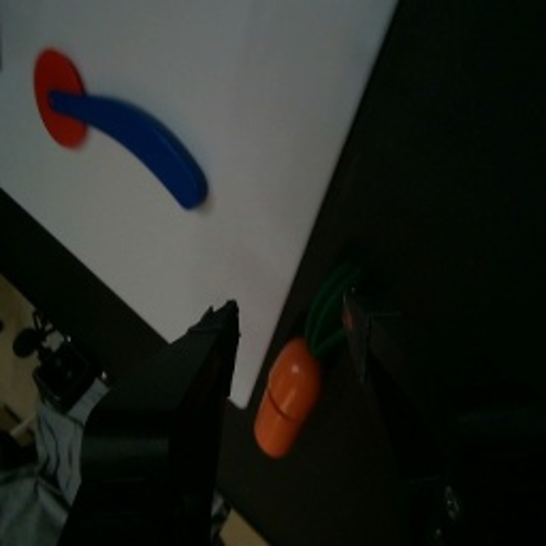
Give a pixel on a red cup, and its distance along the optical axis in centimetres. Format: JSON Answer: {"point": null, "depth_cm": null}
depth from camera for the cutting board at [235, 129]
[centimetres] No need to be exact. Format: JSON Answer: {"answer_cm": 24}
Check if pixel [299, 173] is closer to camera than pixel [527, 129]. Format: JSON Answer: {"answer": false}
